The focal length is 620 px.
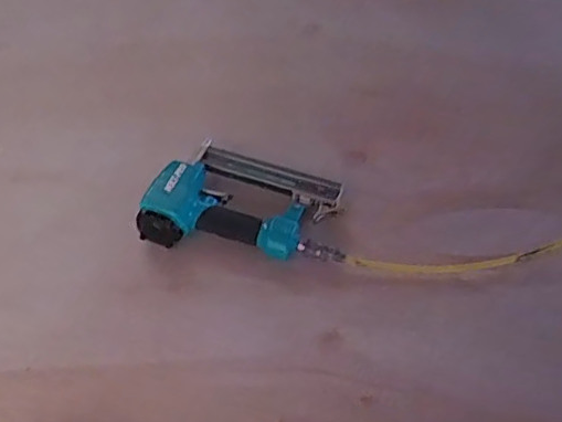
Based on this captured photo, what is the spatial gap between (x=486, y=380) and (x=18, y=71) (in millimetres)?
827

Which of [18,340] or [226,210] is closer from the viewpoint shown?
[18,340]

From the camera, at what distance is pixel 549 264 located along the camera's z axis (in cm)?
74.1

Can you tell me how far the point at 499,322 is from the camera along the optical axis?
697 mm

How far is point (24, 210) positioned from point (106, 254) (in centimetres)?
14.1

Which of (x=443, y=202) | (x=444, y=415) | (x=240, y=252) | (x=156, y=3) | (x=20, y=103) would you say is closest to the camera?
(x=444, y=415)

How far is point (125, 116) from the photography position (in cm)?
98.5

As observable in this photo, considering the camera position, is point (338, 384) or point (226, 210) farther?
point (226, 210)

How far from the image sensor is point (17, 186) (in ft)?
2.728

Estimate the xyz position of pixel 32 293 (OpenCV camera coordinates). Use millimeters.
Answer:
(-298, 99, 730)

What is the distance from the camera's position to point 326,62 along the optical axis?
104.6 cm

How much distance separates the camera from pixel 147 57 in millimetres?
1093

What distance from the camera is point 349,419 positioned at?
2.092 feet

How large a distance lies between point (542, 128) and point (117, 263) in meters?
0.675

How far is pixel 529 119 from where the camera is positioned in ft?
3.226

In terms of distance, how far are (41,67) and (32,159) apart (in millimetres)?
210

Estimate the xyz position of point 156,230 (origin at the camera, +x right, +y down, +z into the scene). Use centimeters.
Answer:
(-15.3, 2.4, 75.1)

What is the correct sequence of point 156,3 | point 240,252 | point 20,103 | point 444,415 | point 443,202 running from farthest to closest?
1. point 156,3
2. point 20,103
3. point 443,202
4. point 240,252
5. point 444,415

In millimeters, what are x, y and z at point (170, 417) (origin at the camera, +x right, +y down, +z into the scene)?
(-115, 215, 640)

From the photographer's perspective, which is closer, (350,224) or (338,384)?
(338,384)

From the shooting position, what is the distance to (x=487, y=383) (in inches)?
25.80

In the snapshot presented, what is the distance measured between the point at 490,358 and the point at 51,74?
0.780 m

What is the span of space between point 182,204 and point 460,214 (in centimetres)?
36.1
